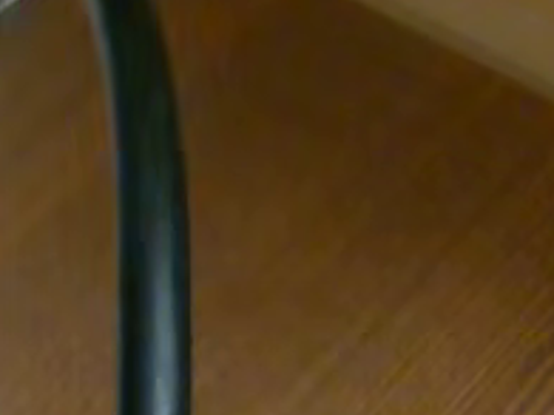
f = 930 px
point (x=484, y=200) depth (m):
0.49
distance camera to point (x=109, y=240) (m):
0.50
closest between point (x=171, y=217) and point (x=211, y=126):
point (x=171, y=217)
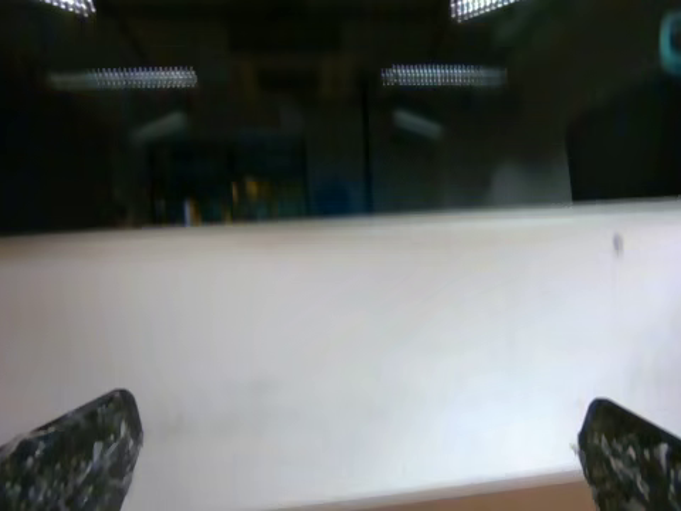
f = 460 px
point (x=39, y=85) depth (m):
0.68
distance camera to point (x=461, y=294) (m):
0.64
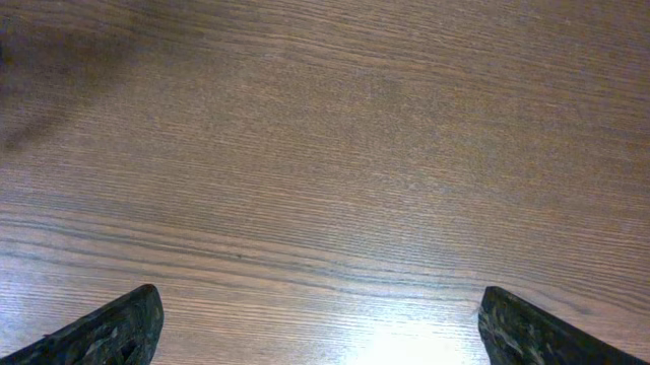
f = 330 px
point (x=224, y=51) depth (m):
0.24
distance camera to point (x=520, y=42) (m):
0.27
